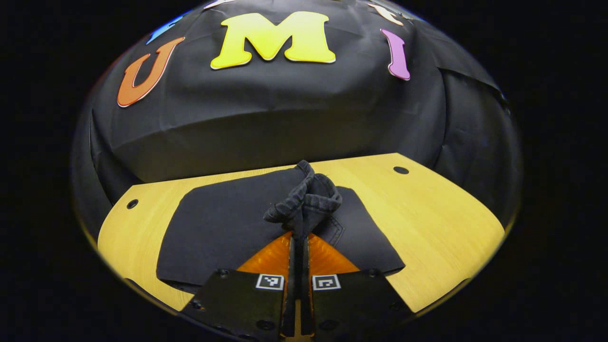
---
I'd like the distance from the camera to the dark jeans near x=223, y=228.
6.9 inches

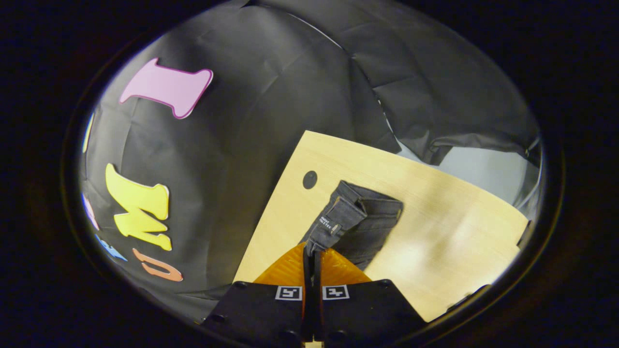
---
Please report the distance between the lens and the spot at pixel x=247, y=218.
21.7 inches

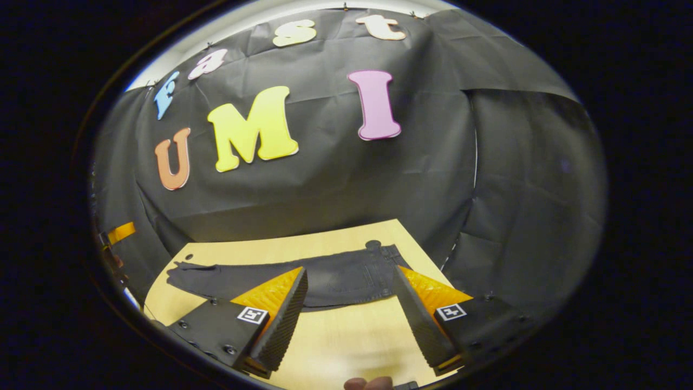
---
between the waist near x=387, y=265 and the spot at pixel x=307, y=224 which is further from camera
the spot at pixel x=307, y=224

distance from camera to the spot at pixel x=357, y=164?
24.0 inches

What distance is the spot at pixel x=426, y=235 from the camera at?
29.0 inches

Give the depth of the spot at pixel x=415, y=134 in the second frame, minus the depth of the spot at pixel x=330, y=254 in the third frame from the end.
24.8 inches

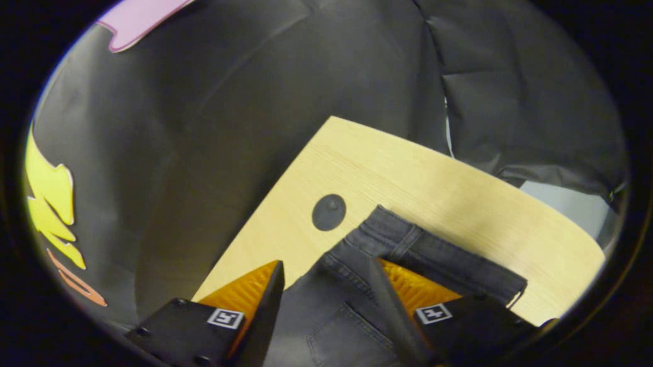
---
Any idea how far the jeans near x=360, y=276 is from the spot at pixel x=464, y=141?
28.6 inches

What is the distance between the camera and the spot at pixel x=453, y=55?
14.2 inches

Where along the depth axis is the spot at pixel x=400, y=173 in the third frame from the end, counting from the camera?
10.3 inches

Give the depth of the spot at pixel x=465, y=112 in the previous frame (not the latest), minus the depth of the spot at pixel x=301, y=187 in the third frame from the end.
3.7 inches

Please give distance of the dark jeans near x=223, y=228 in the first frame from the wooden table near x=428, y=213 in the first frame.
15.3 inches

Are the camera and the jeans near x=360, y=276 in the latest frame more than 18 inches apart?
no

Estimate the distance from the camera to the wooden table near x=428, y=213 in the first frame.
9.5 inches

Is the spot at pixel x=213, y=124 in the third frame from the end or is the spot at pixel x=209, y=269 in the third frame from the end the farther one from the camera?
the spot at pixel x=209, y=269 in the third frame from the end

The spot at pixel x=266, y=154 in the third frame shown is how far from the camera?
21.8 inches

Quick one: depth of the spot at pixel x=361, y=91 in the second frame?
21.3 inches

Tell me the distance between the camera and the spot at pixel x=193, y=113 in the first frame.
11.8 inches

